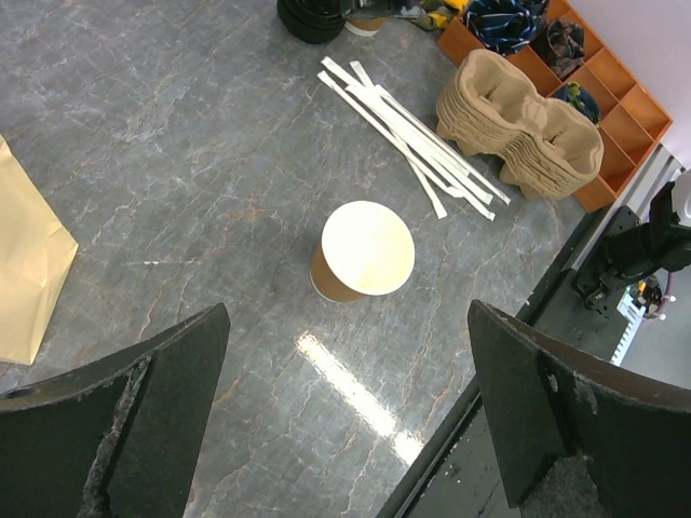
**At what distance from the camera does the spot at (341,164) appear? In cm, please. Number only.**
50.6

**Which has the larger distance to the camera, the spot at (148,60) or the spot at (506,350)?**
spot at (148,60)

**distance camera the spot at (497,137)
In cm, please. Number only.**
50.7

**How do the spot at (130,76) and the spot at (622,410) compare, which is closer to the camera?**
spot at (622,410)

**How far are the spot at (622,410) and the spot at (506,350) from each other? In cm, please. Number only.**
4.8

